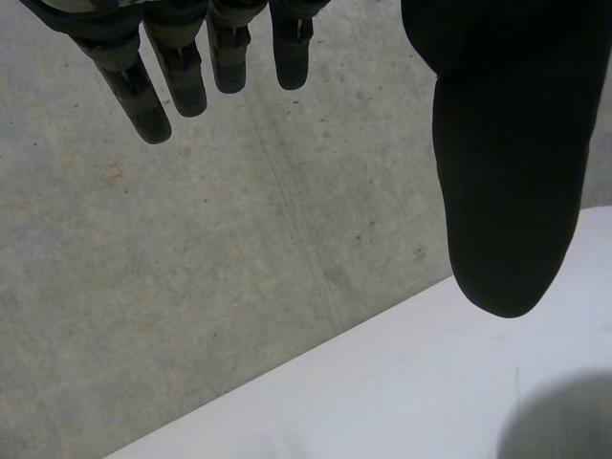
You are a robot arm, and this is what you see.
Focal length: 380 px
From where the picture was taken, the spot at (x=194, y=257) is about sixty-three centimetres away.
From the viewpoint of this photo, the spot at (x=321, y=334) is sixty-nine centimetres away.
The spot at (x=369, y=206) sits seventy-two centimetres from the camera.
The spot at (x=111, y=405) appears at a camera distance of fifty-nine centimetres.
The spot at (x=276, y=338) has a depth from the camera of sixty-seven centimetres.
Out of the spot at (x=549, y=406) and the spot at (x=30, y=77), the one further from the camera is the spot at (x=30, y=77).
Taking depth into account, the spot at (x=549, y=406) and the spot at (x=276, y=338) are forty-two centimetres apart.
The straight-line distance between the spot at (x=321, y=334) and the spot at (x=30, y=77) is sixty-two centimetres.
